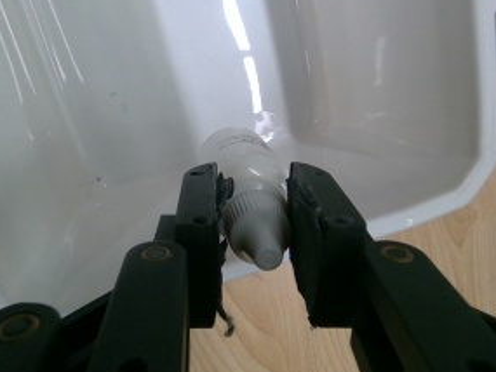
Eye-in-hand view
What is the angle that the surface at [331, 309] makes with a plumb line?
about 79 degrees
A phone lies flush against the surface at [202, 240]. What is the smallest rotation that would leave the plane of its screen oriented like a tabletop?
about 6 degrees
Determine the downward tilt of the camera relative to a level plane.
about 70 degrees
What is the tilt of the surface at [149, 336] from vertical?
about 8 degrees
